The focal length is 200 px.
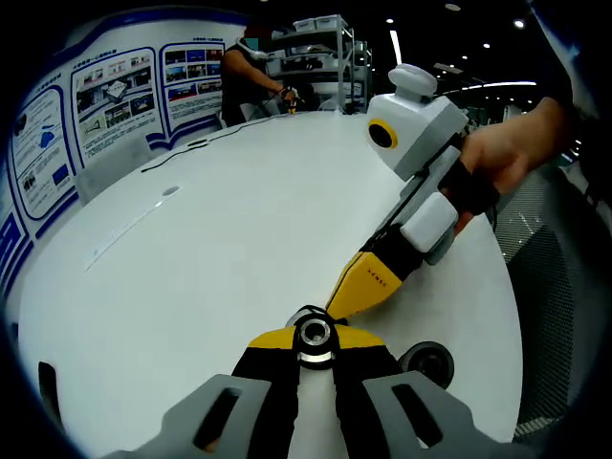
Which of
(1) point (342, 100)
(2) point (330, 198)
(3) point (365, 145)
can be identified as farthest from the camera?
(1) point (342, 100)

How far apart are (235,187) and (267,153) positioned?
201 millimetres

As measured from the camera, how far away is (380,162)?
422 millimetres

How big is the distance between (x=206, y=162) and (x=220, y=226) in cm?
36.3

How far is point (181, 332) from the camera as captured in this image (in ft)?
0.44

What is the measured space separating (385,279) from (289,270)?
0.346 ft

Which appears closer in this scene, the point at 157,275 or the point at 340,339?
the point at 340,339

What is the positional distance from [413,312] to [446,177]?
0.11 meters

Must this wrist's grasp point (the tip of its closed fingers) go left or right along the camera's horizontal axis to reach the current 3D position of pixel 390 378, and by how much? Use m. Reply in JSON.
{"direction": "right", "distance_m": 0.024}

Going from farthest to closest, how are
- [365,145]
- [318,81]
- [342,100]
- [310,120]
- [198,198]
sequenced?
[318,81]
[342,100]
[310,120]
[365,145]
[198,198]

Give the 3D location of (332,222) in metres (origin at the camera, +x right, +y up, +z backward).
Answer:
(0.026, 0.015, -0.248)

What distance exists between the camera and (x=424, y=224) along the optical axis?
0.09 meters

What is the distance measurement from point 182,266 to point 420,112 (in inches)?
10.41

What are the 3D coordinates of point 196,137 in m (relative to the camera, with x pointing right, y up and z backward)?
(-1.368, 1.170, -1.949)

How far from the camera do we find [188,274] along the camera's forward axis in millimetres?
186

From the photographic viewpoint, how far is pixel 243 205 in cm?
29.0

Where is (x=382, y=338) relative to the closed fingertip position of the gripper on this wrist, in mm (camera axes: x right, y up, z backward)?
(51, -20, -18)

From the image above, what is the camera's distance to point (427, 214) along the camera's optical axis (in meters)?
0.09

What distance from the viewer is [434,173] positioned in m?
0.10

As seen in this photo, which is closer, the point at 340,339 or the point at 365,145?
the point at 340,339

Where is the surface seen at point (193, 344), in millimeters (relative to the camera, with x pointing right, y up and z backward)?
(-96, -90, -128)

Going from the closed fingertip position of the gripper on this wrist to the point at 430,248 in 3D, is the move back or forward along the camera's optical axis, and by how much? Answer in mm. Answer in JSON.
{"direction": "back", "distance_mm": 20}

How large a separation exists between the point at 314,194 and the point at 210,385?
28.3 cm

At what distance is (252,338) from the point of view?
13.8cm

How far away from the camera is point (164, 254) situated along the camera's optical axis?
8.25 inches

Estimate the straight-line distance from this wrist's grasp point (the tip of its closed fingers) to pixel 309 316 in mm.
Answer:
21

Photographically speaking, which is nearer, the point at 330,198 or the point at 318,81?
the point at 330,198
